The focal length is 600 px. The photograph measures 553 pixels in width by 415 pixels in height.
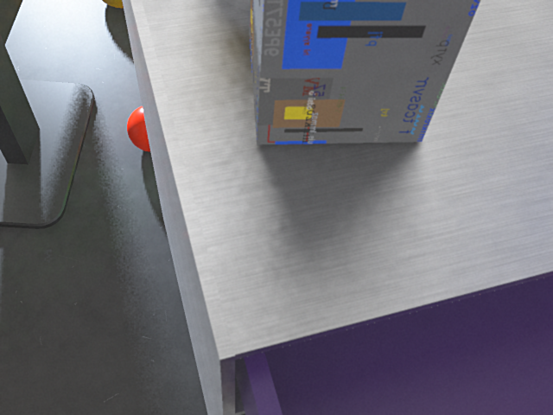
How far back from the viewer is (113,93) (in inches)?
31.54

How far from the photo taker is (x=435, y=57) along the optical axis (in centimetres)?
21.7

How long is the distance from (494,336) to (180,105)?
18.7 centimetres

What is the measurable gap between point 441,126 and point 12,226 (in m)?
0.558

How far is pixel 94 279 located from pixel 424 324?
0.450 meters

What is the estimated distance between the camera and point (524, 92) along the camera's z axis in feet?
0.918

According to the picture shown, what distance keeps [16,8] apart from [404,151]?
2.062 ft

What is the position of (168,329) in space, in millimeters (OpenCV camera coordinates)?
(-112, 128, 630)

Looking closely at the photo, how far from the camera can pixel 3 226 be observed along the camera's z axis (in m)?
0.680

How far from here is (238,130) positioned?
0.257m

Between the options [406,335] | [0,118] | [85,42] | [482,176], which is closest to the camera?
[482,176]

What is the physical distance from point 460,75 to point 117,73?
0.629 metres

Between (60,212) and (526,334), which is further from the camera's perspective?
(60,212)

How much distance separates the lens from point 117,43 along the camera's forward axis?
852 mm

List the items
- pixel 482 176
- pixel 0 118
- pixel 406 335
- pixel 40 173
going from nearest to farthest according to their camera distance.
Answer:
1. pixel 482 176
2. pixel 406 335
3. pixel 0 118
4. pixel 40 173

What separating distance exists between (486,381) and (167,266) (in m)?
0.444

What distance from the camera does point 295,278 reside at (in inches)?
8.71

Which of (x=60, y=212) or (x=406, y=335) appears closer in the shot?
(x=406, y=335)

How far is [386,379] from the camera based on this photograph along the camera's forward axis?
282 mm

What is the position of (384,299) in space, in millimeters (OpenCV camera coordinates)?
(39, 33, 219)

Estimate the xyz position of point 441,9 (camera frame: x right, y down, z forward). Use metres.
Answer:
(0.054, -0.065, 0.199)

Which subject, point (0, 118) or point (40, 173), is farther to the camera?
point (40, 173)

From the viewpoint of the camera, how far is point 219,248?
226 mm
